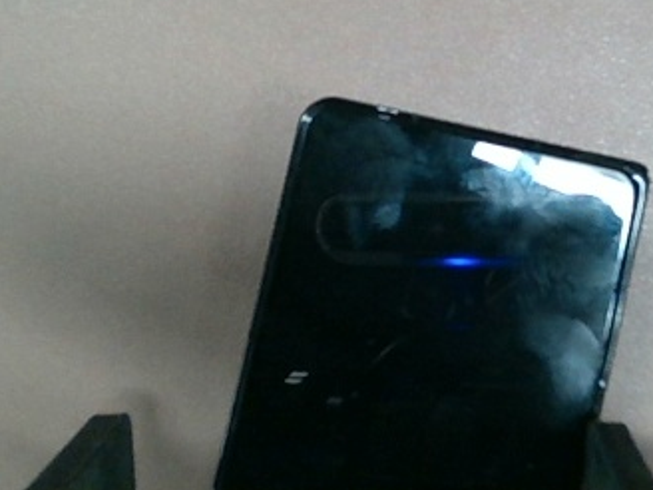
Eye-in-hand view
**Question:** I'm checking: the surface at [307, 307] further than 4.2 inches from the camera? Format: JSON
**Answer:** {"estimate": true}

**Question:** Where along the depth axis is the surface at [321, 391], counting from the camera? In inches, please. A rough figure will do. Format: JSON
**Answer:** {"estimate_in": 6}

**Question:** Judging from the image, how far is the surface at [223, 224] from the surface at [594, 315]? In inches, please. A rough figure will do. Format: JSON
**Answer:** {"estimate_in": 3}

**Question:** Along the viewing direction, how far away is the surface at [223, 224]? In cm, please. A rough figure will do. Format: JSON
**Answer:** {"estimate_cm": 17}

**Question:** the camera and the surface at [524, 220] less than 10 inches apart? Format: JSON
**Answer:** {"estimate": true}

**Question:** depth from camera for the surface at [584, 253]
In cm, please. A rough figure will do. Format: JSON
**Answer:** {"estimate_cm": 14}

